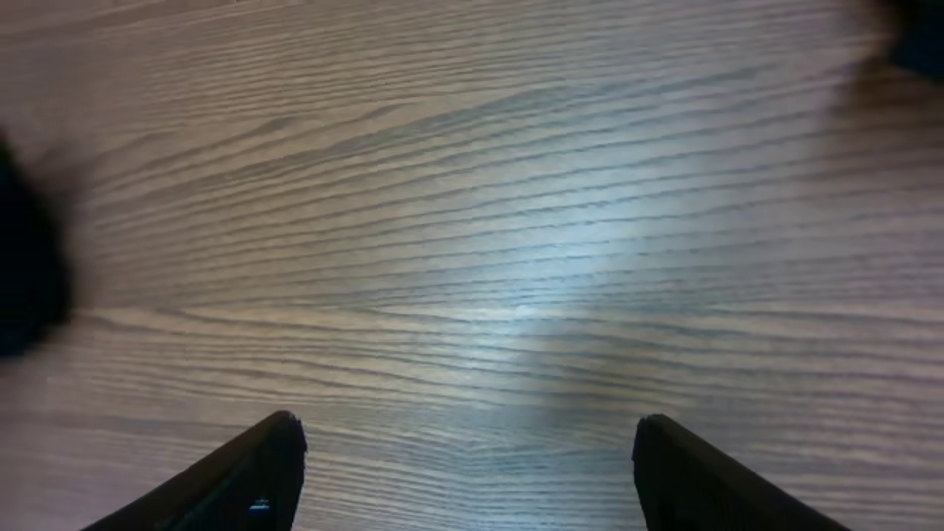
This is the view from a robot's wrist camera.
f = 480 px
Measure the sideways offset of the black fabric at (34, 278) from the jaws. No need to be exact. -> 0.30 meters left
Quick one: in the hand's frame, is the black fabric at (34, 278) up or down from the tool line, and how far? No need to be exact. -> 0.08 meters down
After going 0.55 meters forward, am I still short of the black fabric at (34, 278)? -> No
